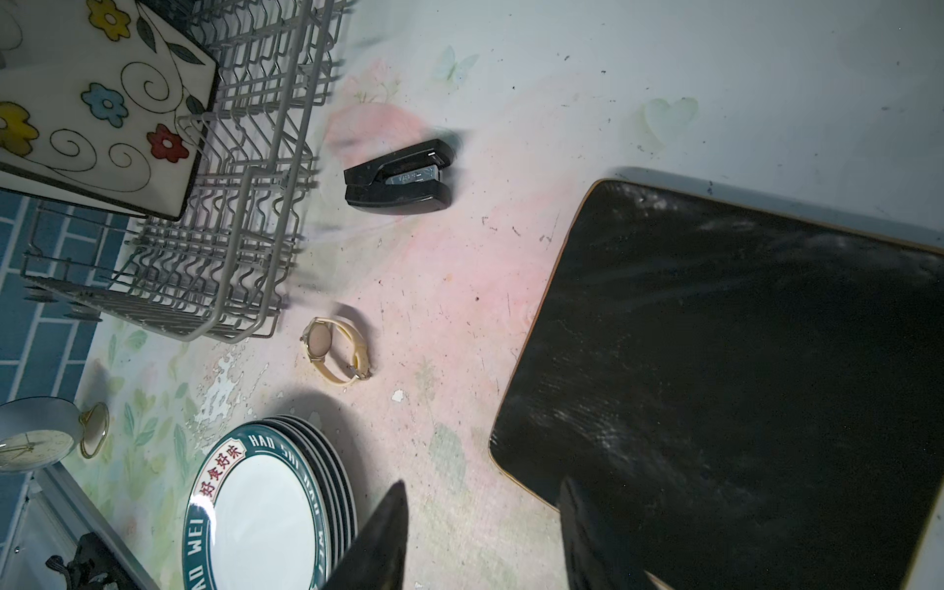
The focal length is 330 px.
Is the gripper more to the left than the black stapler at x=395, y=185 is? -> No.
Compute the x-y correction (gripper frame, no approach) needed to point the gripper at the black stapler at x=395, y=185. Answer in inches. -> Left 2.9 in and up 1.8 in.
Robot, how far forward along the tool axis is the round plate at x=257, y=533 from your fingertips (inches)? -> 4.6 in.
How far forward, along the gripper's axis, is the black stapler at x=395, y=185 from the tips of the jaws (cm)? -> 23.8 cm.
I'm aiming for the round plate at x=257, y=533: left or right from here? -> Left.
